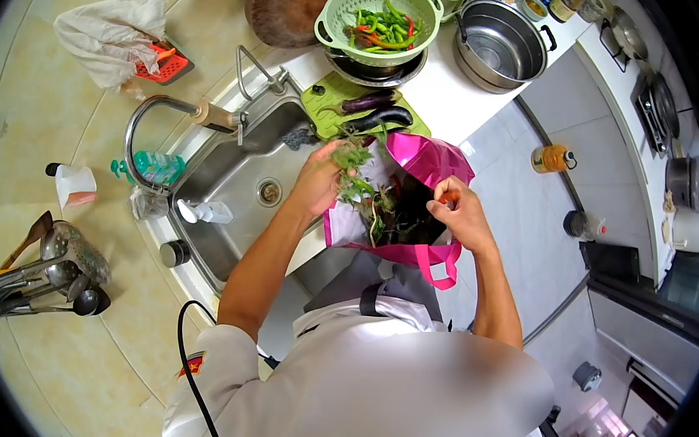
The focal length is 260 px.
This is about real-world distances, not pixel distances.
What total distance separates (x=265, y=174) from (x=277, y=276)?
60.2cm

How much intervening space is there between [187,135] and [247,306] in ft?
1.96

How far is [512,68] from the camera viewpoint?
58.2 cm

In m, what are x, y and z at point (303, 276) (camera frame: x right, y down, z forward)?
(-0.276, 0.351, 1.502)

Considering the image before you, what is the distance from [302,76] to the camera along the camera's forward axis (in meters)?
0.64

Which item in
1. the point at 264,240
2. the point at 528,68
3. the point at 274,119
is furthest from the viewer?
the point at 274,119

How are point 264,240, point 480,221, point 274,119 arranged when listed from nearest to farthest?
point 480,221
point 264,240
point 274,119

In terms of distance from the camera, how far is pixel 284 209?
1.348ft

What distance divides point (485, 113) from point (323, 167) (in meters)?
0.51

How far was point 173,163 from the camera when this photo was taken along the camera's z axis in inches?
25.28

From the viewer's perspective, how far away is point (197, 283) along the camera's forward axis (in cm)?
73.6

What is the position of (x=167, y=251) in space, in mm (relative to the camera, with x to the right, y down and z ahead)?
(-573, 120, 654)

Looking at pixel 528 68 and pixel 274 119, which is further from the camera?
pixel 274 119

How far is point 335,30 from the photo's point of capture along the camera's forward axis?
0.47 metres

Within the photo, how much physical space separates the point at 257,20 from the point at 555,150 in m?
1.52

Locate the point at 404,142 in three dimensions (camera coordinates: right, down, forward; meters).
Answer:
(0.104, -0.142, 0.463)

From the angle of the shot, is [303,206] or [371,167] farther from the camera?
[371,167]

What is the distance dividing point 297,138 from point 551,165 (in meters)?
1.39

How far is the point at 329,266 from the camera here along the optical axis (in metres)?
1.53

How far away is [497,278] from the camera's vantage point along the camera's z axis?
34.8 cm

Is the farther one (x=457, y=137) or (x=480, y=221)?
(x=457, y=137)

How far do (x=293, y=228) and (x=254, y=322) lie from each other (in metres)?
0.17

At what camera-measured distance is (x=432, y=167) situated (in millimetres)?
425
